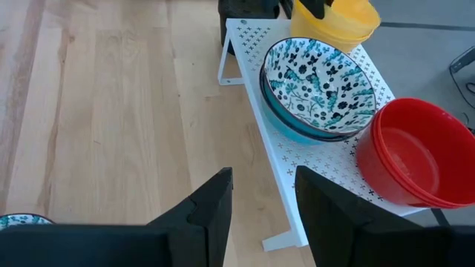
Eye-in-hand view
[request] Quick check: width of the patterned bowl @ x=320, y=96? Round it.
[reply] 12 cm
